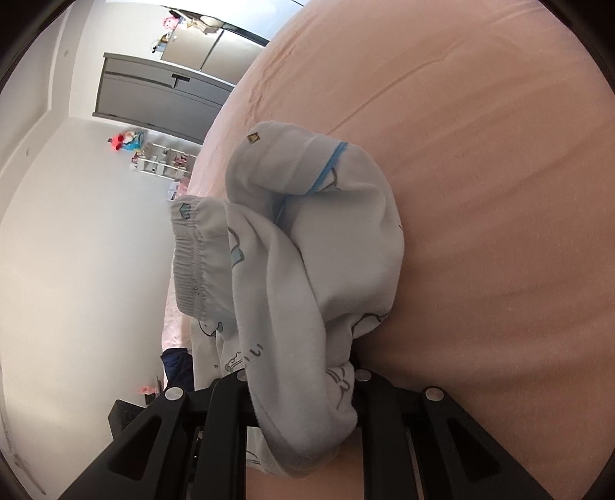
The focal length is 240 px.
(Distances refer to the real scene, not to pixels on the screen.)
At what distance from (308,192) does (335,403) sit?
7.4 cm

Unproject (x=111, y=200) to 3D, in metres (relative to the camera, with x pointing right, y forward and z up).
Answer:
(-1.848, 1.577, 0.640)

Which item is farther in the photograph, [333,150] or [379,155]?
[379,155]

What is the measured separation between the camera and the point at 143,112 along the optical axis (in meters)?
1.690

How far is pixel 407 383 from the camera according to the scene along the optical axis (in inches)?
3.27

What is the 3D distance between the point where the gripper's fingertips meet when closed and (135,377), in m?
2.023

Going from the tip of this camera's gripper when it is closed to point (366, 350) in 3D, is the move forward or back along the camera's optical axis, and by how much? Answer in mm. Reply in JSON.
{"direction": "back", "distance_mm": 26}

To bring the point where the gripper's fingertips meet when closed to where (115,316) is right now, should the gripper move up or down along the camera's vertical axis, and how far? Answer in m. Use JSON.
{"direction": "down", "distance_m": 0.348}

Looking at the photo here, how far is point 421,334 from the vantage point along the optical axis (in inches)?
3.26

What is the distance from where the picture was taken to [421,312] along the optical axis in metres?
0.085

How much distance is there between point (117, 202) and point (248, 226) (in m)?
2.417

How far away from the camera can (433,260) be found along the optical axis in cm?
8.3

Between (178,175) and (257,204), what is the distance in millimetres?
2506

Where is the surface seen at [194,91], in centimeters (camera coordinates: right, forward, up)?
(-113.4, 166.3, 175.4)

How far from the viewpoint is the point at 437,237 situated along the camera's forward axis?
83mm

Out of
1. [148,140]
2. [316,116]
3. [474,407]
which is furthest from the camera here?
[148,140]

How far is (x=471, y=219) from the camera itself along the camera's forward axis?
0.072 meters

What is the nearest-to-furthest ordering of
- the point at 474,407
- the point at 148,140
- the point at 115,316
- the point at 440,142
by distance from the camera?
the point at 474,407, the point at 440,142, the point at 115,316, the point at 148,140

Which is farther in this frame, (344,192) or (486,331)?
(344,192)

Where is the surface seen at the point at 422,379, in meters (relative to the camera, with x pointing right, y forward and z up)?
(0.044, 0.078, -0.043)

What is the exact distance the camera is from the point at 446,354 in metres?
0.072

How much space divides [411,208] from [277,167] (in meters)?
0.059

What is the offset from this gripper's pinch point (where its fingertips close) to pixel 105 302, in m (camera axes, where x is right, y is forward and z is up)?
(-1.639, 1.251, -0.236)

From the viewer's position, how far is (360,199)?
0.082 m

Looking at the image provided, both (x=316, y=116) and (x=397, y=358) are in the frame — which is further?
(x=316, y=116)

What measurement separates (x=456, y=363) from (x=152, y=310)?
2087 millimetres

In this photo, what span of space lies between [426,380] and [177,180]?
2581 mm
